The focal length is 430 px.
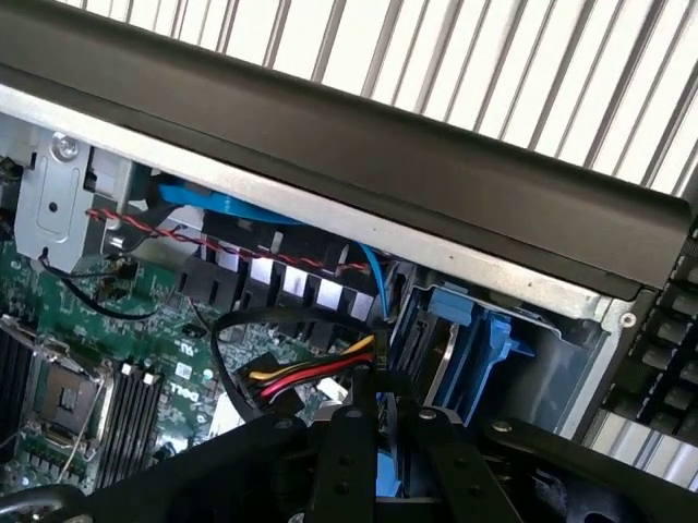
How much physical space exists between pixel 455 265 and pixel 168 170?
11.4 centimetres

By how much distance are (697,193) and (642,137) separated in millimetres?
50

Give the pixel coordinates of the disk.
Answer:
(387, 475)

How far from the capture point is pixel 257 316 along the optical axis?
9.75 inches

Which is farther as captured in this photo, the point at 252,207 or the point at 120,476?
the point at 120,476

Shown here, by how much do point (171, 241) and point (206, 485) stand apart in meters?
0.298

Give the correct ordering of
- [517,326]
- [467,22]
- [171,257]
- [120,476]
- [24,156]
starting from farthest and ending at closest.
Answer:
[120,476] → [171,257] → [467,22] → [24,156] → [517,326]

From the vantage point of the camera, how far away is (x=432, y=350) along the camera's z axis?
0.175 metres

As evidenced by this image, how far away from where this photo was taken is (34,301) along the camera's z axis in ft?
1.212

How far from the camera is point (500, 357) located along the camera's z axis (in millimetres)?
174

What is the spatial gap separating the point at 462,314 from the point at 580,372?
0.048m

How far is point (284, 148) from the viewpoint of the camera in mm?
153

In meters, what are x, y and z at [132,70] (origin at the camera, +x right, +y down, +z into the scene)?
(-0.082, -0.074, 0.160)

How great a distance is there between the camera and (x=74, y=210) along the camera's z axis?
0.830 feet

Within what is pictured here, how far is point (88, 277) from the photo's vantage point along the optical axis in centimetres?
32.7

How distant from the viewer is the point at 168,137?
163 mm

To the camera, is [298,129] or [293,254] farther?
[293,254]

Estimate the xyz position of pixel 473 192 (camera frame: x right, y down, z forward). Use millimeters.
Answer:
(42, -25, 144)
